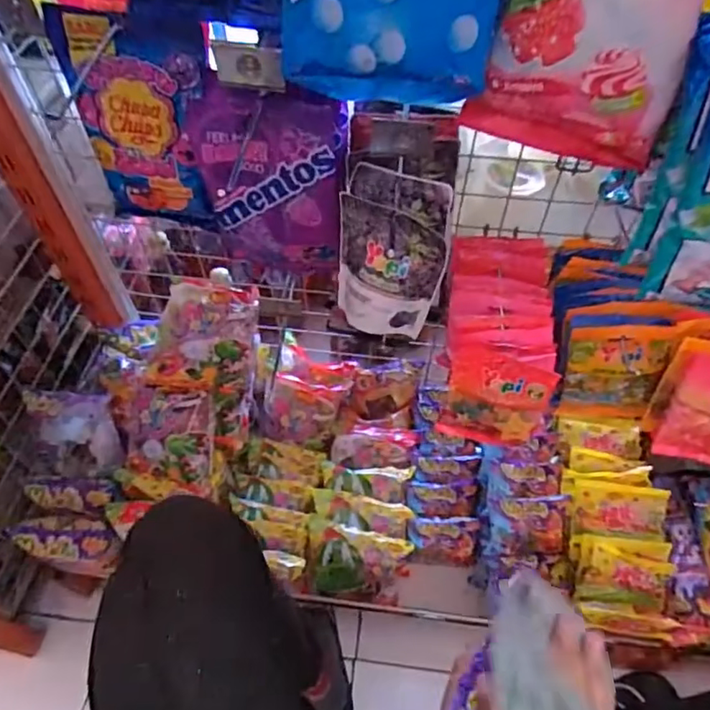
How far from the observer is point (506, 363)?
1.899 ft

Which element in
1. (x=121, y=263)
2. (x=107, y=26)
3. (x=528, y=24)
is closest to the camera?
(x=528, y=24)

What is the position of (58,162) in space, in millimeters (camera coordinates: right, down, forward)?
(-363, -235, 682)

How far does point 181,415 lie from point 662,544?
0.673 m

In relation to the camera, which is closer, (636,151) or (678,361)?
(636,151)

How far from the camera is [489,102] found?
412mm

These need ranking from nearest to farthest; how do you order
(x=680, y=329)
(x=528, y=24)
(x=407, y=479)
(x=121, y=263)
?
1. (x=528, y=24)
2. (x=680, y=329)
3. (x=407, y=479)
4. (x=121, y=263)

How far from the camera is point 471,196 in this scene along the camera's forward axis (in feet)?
2.201

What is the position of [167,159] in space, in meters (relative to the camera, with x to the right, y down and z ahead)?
(-0.185, -0.193, 0.548)

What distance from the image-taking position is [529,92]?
0.389 metres

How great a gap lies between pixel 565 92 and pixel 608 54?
0.033 metres

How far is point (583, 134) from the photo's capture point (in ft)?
1.292

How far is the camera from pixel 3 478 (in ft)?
2.571

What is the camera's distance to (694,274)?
0.368 meters

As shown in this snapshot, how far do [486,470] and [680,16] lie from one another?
2.010 ft

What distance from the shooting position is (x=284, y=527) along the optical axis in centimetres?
79.6

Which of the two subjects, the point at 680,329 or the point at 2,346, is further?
the point at 2,346

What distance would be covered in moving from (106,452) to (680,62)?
77.0cm

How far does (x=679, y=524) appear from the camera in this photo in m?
0.814

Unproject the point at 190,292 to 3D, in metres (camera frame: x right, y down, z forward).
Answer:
(-0.242, -0.091, 0.817)

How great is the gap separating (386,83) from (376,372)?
0.592m

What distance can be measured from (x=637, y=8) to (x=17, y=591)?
104.0 cm

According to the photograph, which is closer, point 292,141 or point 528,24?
point 528,24
